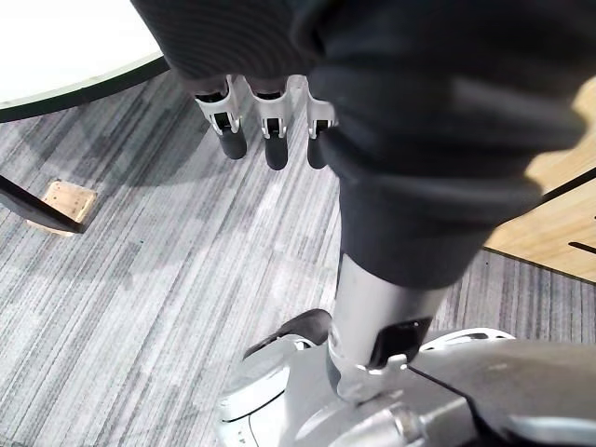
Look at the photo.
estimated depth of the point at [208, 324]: 56 centimeters.
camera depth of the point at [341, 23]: 5 centimeters.
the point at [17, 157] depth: 64 centimeters.
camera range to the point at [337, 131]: 6 centimeters.
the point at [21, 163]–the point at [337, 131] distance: 88 centimeters.
